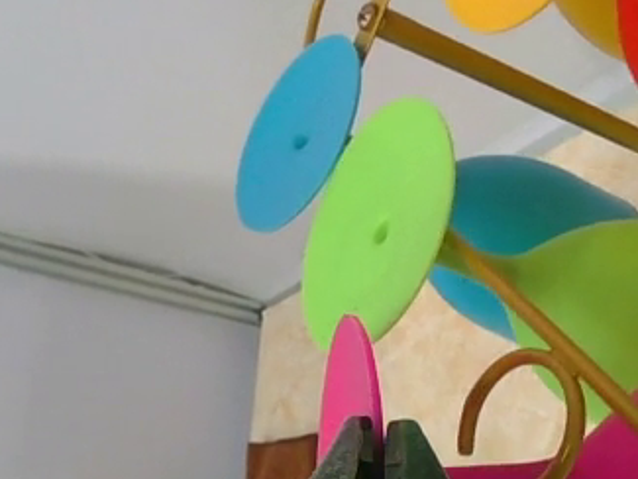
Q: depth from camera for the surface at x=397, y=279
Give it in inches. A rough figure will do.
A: 8 inches
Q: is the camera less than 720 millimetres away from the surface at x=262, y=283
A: no
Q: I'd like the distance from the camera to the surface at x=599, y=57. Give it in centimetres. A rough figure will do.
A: 61 centimetres
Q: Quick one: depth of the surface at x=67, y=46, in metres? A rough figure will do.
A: 0.67 metres
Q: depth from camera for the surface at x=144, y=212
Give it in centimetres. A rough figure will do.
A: 94 centimetres
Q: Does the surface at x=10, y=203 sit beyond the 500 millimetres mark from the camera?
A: yes
